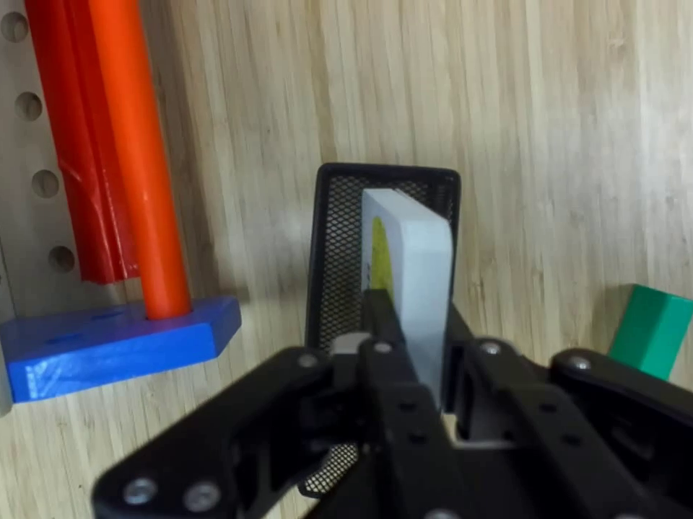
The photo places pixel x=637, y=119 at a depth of 279 millimetres.
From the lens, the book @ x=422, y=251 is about 146 millimetres away.
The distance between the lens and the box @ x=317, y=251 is 232 millimetres.
